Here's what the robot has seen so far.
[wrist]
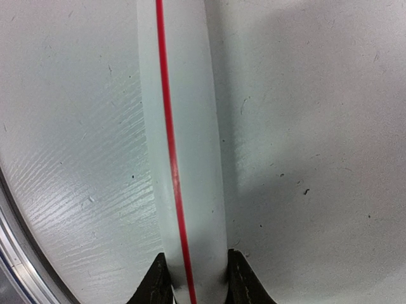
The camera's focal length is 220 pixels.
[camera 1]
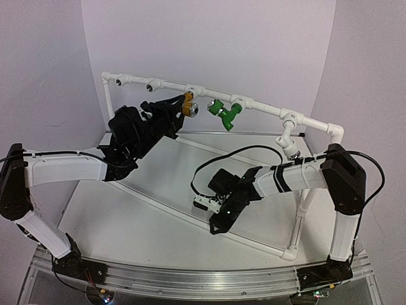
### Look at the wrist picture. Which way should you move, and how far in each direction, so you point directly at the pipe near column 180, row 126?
left: 0.8 centimetres, up: 6.2 centimetres

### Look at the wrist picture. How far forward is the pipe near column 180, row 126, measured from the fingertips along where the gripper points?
about 1.1 centimetres

